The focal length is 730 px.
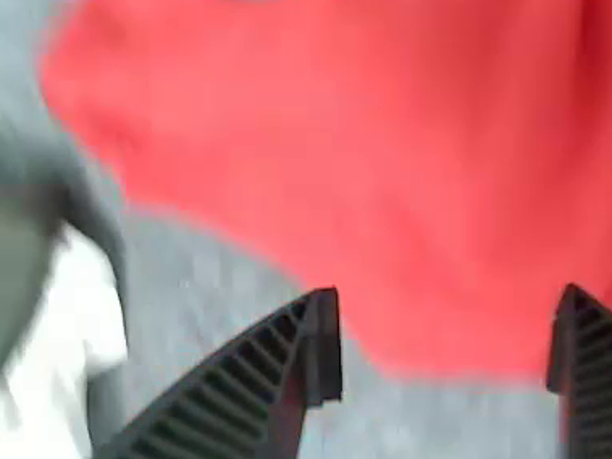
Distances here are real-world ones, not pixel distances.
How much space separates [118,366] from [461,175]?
0.508 feet

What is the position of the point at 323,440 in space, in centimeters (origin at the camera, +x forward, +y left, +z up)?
(28.2, -0.7, -8.0)

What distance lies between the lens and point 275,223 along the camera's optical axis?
0.913ft

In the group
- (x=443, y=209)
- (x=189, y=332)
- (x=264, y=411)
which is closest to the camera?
(x=264, y=411)

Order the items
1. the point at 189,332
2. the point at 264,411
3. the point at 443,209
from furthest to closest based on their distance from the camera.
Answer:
the point at 189,332 → the point at 443,209 → the point at 264,411

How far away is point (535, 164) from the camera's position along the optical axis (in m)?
0.239

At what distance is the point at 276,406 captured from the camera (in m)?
0.104

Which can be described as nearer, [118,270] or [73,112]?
[73,112]

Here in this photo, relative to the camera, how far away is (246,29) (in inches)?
10.64

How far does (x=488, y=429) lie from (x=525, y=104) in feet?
0.387

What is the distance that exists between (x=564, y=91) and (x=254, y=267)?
131 mm

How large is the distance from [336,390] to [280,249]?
6.11 inches

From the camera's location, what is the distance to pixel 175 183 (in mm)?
266

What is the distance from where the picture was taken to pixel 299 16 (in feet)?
0.876

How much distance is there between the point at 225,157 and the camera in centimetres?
27.2

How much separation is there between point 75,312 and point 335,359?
174 millimetres

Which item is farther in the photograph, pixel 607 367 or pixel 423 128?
pixel 423 128

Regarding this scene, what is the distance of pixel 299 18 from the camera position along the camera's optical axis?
26.7 centimetres

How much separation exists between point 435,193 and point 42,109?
0.525 feet

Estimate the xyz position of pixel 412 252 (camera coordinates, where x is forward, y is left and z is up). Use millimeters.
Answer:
(262, -38, -9)

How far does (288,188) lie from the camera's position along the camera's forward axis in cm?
27.6

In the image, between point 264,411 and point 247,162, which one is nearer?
point 264,411

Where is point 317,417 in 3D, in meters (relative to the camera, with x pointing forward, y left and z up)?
(0.282, -0.005, -0.071)
